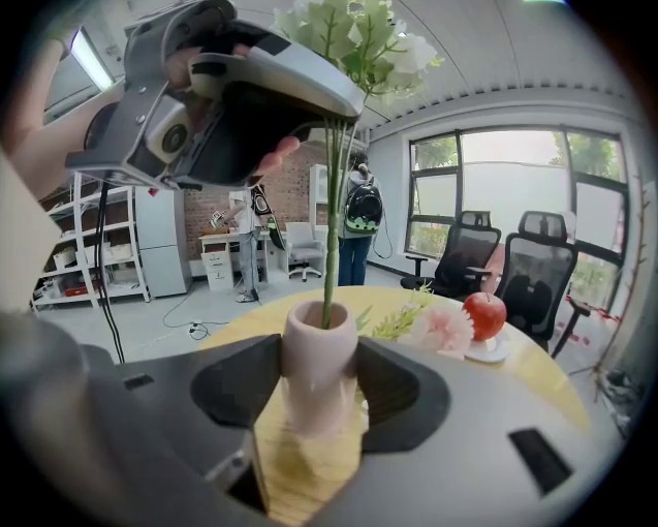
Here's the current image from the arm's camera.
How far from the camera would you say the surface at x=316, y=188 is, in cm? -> 252.2 centimetres
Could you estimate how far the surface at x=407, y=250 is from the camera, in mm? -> 2883 millimetres
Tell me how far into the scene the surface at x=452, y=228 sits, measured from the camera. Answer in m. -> 1.274 metres
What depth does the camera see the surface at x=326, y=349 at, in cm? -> 7.8 centimetres
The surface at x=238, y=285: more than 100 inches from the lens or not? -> no
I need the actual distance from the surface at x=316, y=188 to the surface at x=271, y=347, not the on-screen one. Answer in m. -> 2.787 metres
